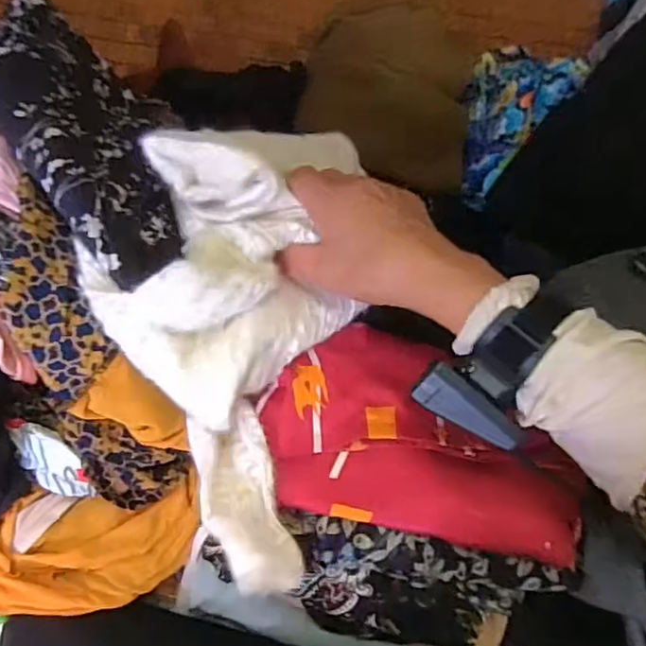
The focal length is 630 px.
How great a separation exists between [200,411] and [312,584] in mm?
148

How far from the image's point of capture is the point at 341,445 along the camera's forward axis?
44.8 cm

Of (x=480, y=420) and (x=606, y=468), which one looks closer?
(x=606, y=468)

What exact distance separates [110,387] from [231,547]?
135 mm

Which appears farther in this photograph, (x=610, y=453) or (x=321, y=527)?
(x=321, y=527)

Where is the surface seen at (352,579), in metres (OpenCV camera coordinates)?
(0.019, 0.185, 0.448)

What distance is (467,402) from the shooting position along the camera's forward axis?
0.40 m

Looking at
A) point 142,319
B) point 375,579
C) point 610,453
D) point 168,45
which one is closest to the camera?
point 610,453

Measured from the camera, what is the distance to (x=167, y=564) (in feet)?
1.62

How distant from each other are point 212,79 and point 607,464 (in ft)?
1.87

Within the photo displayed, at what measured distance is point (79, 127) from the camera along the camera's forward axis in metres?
0.46

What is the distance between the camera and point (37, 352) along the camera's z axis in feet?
1.30

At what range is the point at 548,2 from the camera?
97.5 centimetres

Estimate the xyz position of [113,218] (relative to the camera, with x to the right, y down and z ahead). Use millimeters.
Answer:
(-145, -71, 423)

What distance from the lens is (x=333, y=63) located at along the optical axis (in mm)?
735

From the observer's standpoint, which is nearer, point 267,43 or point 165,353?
point 165,353

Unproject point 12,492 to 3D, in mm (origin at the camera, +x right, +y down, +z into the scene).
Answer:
(-230, 125, 430)

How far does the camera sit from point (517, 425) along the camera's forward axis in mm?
402

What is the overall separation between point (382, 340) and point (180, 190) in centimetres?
18.3

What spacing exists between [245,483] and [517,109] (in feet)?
1.60

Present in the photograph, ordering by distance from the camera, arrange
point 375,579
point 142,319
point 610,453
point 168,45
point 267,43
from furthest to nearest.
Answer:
point 267,43, point 168,45, point 375,579, point 142,319, point 610,453

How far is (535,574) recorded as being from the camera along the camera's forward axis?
479mm

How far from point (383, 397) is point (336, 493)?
0.251 ft
